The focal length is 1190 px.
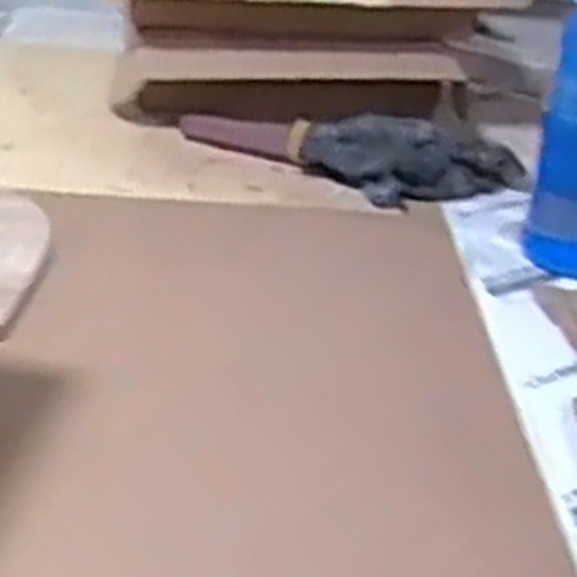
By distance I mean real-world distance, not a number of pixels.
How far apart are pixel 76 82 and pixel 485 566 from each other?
916mm

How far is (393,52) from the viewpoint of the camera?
49.25 inches

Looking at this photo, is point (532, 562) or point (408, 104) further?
point (408, 104)

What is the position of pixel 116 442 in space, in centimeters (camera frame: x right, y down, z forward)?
(-10.3, 9.2, 70.8)

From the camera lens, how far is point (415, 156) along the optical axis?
1170 millimetres

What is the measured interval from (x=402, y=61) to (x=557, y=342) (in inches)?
17.08

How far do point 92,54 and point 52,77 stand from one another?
12.0 centimetres

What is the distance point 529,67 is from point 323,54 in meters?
0.38

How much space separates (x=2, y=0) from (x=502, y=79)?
65.9 centimetres

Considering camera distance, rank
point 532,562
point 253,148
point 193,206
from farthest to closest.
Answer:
1. point 253,148
2. point 193,206
3. point 532,562

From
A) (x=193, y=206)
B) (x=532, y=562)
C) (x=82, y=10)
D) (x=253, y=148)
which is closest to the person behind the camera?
(x=532, y=562)

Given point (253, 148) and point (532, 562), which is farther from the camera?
point (253, 148)

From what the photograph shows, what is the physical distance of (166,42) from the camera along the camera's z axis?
1.24 meters

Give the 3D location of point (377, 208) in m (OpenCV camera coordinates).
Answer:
(0.082, -0.074, 1.106)

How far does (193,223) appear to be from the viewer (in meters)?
1.03

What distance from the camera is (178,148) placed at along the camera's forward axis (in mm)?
1203

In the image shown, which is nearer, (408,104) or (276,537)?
(276,537)

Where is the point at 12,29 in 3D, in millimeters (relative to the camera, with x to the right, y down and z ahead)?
(-364, -341, 1579)

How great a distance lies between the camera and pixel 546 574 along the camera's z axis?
2.102ft

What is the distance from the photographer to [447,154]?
119.0cm

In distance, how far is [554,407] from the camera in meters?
0.83

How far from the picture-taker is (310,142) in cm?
115.9

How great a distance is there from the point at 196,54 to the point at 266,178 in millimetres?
159
